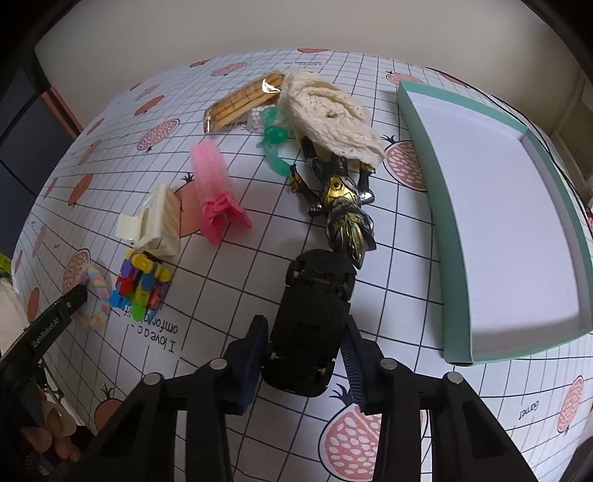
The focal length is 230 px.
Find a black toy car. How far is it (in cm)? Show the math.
Position in the image: (310, 325)
Opposite edges: (277, 312), (344, 331)
Size in the image = sqrt((344 - 277)**2 + (331 - 312)**2) = 70 px
Real size ~ 3.3 cm
Depth = focal length * real size / size in the image = 230 * 3.3 / 70 = 10.8 cm
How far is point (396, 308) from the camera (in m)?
0.13
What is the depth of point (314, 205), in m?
0.15
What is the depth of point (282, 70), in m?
0.27
